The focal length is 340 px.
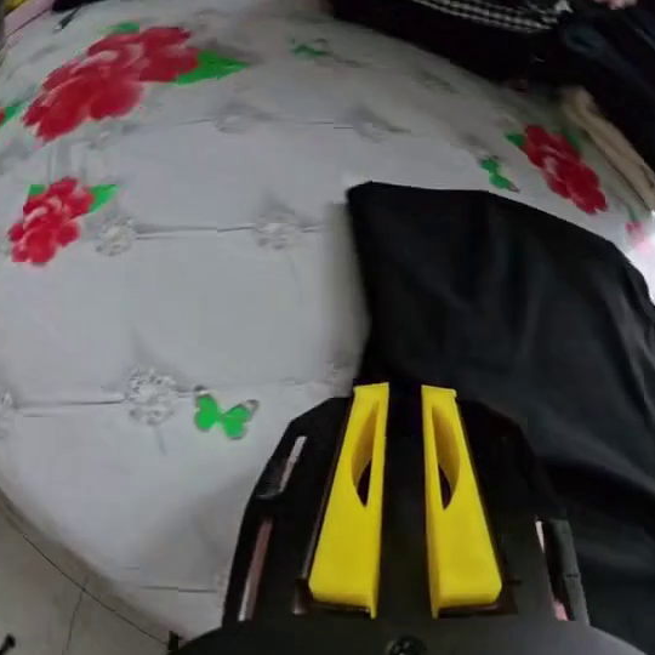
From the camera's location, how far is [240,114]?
0.349 m

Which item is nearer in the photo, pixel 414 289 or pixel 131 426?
pixel 131 426

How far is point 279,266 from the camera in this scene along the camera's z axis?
296 mm

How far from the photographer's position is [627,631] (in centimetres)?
19.1

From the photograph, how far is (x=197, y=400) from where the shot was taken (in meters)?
0.248

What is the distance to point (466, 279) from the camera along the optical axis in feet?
1.012

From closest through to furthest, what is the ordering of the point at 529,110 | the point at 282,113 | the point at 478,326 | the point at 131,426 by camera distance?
the point at 131,426 < the point at 478,326 < the point at 282,113 < the point at 529,110

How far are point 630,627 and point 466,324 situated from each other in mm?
457

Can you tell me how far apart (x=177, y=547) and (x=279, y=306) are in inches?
7.91

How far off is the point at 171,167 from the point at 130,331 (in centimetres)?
16.7

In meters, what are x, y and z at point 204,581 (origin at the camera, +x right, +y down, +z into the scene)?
(-0.103, 0.176, 0.201)

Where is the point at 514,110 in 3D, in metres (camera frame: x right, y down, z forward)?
(0.277, -0.374, 0.452)

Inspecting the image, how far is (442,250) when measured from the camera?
0.316 metres

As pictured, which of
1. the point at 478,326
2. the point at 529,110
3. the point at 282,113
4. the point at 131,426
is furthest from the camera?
the point at 529,110

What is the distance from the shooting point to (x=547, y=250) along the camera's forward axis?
1.115 feet

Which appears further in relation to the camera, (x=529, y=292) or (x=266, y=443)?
(x=529, y=292)

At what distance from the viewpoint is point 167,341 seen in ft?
0.855

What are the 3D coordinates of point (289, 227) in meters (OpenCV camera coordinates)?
(-0.037, -0.090, 0.310)

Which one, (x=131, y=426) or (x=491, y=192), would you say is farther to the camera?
(x=491, y=192)

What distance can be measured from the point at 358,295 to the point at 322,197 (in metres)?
0.108

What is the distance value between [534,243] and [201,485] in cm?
40.4

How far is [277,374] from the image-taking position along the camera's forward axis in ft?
0.872

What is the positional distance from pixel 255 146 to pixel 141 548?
14.53 inches
